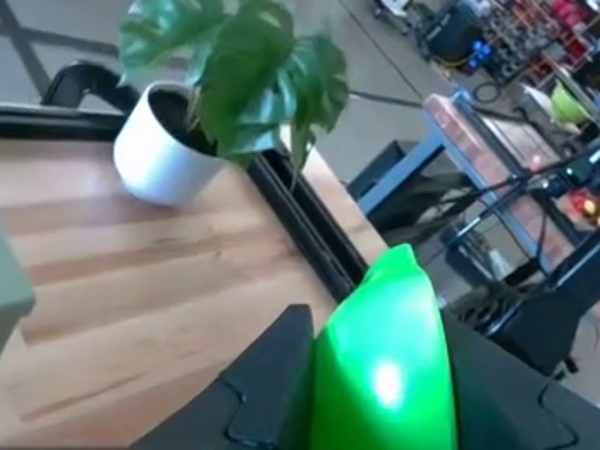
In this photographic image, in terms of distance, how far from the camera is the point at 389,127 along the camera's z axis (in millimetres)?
3789

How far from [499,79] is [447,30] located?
73.2cm

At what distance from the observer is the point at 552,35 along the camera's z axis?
5.302m

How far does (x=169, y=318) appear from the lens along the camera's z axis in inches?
17.81

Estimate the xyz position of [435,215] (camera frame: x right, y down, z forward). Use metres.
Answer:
(0.602, -0.040, 2.458)

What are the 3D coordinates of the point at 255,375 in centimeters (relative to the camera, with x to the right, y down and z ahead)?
(-0.6, 2.0, 7.5)

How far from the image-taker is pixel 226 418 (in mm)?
63

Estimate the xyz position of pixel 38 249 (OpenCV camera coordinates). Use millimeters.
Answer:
(-194, 19, 415)

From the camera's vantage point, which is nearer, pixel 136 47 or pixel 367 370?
pixel 367 370

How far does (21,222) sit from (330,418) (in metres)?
0.400

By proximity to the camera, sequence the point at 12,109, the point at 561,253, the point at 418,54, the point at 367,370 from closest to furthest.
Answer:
1. the point at 367,370
2. the point at 12,109
3. the point at 561,253
4. the point at 418,54

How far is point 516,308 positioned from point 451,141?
1.122 meters

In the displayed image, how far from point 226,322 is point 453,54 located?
5.833m

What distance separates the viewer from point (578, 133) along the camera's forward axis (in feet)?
5.973

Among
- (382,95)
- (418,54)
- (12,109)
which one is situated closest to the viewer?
(12,109)

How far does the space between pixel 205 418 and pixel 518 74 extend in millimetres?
6078

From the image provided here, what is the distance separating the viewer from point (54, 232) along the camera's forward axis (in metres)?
0.435

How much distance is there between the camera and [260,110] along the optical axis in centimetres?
39.7

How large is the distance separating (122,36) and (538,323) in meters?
0.424

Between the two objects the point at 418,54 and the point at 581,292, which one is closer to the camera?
the point at 581,292

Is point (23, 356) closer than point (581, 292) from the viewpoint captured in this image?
Yes

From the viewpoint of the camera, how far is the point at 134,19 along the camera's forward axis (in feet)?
1.327

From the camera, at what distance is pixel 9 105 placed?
0.476 metres
